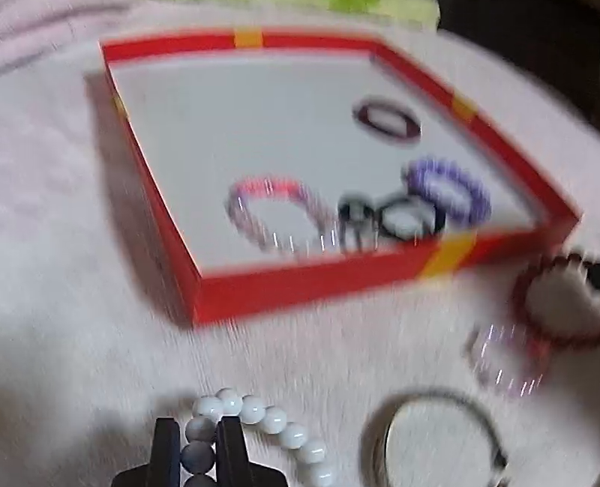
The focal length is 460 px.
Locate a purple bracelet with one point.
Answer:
(446, 189)

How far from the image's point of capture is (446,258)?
0.718ft

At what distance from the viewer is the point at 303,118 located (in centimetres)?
31.4

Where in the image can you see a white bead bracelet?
[266, 436]

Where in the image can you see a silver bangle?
[439, 462]

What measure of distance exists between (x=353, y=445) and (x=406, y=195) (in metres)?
0.158

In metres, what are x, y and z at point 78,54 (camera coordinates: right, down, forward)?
(-0.214, -0.205, 0.407)

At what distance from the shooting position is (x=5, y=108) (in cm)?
28.2

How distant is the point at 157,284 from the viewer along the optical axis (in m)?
0.192

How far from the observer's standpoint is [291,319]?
193mm

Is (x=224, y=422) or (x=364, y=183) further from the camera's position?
(x=364, y=183)

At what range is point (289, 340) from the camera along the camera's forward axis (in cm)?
18.5

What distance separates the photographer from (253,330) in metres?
0.184

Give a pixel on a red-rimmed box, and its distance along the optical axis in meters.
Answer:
(311,286), 0.189 meters

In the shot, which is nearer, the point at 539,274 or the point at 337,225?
the point at 337,225

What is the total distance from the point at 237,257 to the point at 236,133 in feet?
0.352

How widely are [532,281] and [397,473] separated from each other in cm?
15.6

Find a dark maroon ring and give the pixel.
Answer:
(386, 119)

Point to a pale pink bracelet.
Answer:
[510,357]

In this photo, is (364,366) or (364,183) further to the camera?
(364,183)

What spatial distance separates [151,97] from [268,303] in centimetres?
19.6

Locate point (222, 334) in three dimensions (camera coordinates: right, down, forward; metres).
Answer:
(-0.031, 0.036, 0.179)

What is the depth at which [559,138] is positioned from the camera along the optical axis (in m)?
0.483
